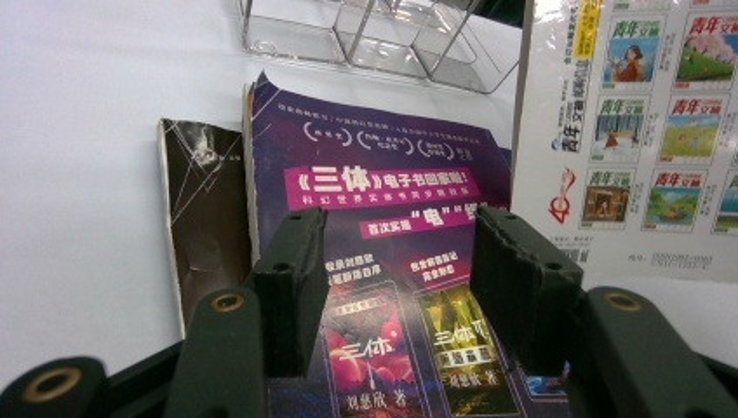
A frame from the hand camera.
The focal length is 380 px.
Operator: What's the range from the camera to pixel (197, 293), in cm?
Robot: 15.5 cm
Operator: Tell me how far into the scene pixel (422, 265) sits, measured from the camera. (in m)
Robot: 0.194 m
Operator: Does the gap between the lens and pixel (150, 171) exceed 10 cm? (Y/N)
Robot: Y
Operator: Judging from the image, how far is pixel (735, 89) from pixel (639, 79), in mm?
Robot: 47 mm
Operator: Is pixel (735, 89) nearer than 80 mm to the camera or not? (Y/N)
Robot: N
